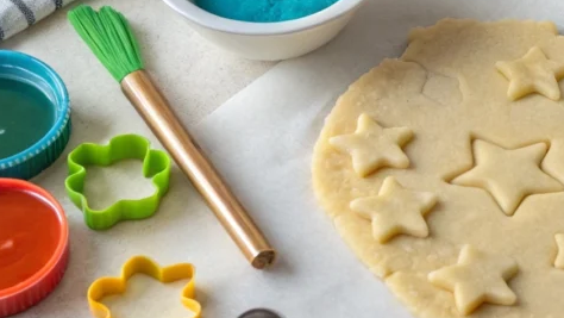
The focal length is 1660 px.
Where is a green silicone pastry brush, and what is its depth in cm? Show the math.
Location: (165, 123)
Endpoints: (83, 6), (268, 265)
Apparent size = √((268 - 83)² + (265 - 6)²) = 318 px
Physical size ≈ 15.2 cm
Depth = focal length · physical size / apparent size = 1660 · 15.2 / 318 = 79.3 cm
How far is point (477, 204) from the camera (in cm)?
77.1
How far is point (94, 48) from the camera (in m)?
0.836
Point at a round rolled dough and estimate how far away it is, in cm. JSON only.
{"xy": [521, 185], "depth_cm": 77.6}
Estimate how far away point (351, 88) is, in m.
0.817
